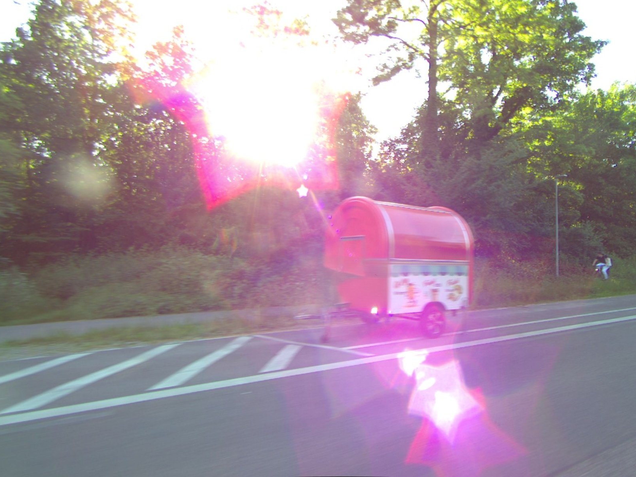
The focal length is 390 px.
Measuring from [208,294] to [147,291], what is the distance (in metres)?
1.59

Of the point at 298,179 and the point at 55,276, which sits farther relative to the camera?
the point at 55,276

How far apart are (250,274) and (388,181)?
332 inches

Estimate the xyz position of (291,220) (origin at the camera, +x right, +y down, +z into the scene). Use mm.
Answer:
(-943, -626, 14320)

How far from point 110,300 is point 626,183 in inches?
1288

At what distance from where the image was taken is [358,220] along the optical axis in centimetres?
691

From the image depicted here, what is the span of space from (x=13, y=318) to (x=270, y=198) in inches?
295

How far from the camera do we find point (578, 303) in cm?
1067

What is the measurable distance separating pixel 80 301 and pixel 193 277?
11.9 ft

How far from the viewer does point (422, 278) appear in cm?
675

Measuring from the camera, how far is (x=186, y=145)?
2315cm

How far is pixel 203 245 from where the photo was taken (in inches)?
939

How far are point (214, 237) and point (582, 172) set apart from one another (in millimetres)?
28934

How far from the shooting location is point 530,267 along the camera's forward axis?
62.7 feet

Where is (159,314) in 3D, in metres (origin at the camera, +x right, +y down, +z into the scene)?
(-3.95, 1.83, 10.09)

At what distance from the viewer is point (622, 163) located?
29.7 m

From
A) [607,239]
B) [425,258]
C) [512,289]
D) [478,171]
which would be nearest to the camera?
[425,258]

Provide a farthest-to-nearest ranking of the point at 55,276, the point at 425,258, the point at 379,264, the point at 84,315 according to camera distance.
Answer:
1. the point at 55,276
2. the point at 84,315
3. the point at 425,258
4. the point at 379,264

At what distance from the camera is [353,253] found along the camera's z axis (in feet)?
23.0

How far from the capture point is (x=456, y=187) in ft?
49.5

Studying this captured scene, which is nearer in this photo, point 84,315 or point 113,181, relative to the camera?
point 84,315

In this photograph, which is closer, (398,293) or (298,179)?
(398,293)

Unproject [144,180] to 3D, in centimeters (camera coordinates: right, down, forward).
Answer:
(-982, -318, 2294)
